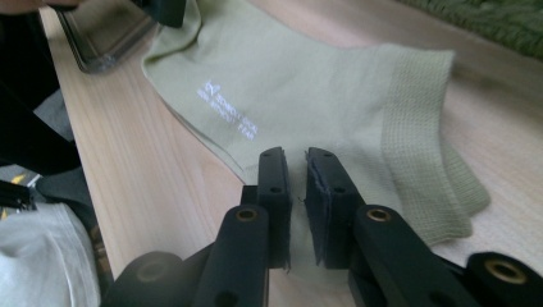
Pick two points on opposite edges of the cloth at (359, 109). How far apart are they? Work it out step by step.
True size ~ 10.4 cm
Endpoints: (213, 151), (445, 85)
Apparent size = sqrt((445 - 213)**2 + (151 - 85)**2) = 241 px
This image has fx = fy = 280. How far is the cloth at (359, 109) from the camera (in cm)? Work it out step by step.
Depth = focal length * true size / apparent size = 280 * 10.4 / 241 = 12.1 cm
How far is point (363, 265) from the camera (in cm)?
6.5
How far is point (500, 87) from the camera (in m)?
0.11
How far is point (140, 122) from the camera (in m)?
0.18
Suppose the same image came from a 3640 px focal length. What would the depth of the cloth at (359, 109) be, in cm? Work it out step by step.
Depth = focal length * true size / apparent size = 3640 * 10.4 / 241 = 157.1 cm
